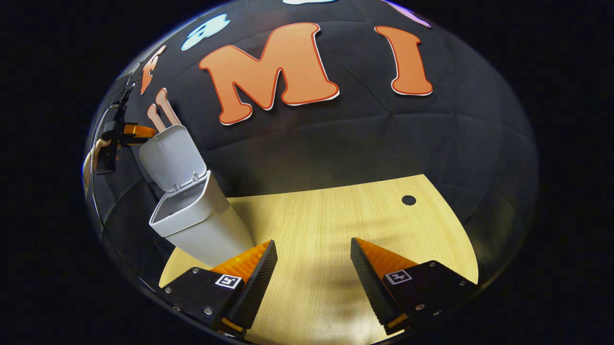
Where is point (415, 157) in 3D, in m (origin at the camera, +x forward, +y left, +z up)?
(0.451, -0.387, 0.078)

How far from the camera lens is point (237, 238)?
0.344 metres

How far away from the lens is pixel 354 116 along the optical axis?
376mm

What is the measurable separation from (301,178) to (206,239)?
0.387 meters

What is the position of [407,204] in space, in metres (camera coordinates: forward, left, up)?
(0.419, -0.327, -0.105)

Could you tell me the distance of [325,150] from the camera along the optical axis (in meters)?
0.463

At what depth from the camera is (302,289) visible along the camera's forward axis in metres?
0.283

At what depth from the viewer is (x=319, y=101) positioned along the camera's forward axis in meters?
0.352

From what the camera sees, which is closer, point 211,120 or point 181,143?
point 181,143

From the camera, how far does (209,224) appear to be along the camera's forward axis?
0.878 ft

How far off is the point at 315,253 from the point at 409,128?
503 millimetres

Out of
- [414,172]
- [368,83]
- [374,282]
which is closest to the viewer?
[374,282]

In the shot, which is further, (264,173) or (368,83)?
(264,173)

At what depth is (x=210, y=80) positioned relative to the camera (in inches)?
11.45

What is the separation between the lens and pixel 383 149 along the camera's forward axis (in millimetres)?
445

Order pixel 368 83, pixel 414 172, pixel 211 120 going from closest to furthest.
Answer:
pixel 368 83 < pixel 211 120 < pixel 414 172

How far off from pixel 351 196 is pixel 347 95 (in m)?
0.372

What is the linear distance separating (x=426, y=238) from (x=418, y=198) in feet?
0.569

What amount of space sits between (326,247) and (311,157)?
1.013ft

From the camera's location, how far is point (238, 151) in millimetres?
476

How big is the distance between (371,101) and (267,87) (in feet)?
0.898

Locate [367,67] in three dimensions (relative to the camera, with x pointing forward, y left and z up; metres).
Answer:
(0.271, -0.150, 0.309)

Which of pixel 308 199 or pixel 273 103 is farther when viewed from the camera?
pixel 308 199
